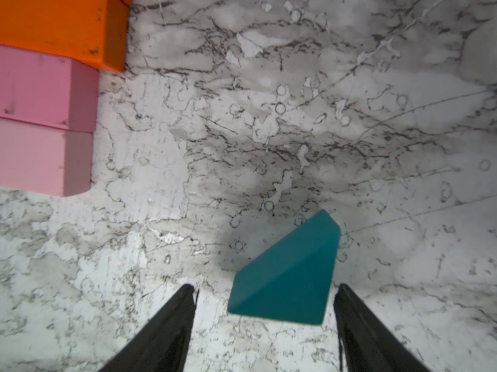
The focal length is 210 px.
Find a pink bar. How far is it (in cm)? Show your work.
Position in the image: (32, 87)
Opposite edges: (28, 121), (41, 53)
Apparent size = √((41 - 28)² + (121 - 53)²) = 69 px
Actual size ≈ 2.9 cm
Distance = focal length · actual size / apparent size = 210 · 2.9 / 69 = 8.8 cm
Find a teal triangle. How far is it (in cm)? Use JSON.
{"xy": [280, 288], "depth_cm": 8.6}
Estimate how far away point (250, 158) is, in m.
0.108
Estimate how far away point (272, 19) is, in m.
0.099
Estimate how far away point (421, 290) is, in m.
0.114
